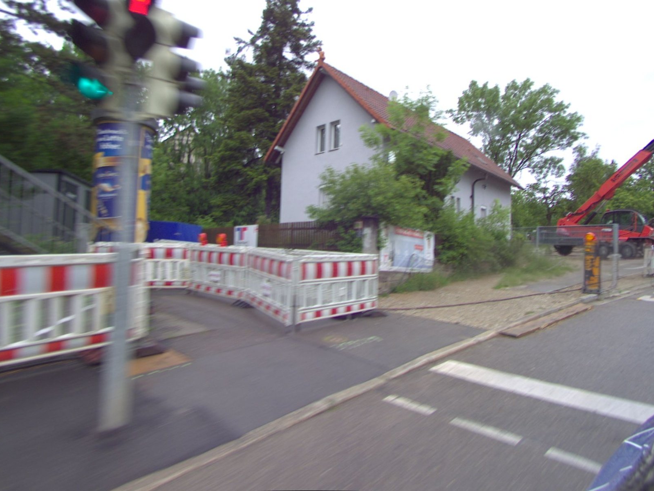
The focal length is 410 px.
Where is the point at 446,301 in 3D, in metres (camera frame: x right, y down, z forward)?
(2.67, 1.21, 9.20)

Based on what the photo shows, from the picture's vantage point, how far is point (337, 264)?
6647 millimetres

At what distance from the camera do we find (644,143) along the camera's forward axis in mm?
22593

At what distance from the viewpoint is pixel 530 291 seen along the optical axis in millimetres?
10776

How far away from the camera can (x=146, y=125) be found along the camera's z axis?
3086mm

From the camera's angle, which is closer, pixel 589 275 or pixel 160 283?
pixel 160 283

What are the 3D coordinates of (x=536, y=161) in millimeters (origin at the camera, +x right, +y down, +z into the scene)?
(23760, -9172, 47068)

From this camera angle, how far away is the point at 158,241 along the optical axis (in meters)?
11.5

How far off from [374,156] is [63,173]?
11407mm

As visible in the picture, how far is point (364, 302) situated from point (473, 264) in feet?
31.0

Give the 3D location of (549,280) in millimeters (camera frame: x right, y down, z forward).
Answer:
(7113, 1086, 13310)

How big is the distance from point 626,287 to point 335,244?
881cm

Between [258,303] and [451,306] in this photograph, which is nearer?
[258,303]

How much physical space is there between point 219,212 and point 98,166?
11.6 metres

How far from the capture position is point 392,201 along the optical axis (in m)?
9.79

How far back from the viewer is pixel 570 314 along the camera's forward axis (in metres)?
8.30

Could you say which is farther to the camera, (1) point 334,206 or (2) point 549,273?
(2) point 549,273

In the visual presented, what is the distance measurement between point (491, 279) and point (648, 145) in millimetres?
15800

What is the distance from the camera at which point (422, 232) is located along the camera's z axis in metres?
10.3

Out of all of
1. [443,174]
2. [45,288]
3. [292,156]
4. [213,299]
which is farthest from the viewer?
[292,156]

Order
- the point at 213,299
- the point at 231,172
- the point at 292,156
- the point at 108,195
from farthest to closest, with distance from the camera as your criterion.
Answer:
the point at 231,172, the point at 292,156, the point at 108,195, the point at 213,299

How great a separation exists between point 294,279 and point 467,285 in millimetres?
7572

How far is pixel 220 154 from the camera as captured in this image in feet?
69.7
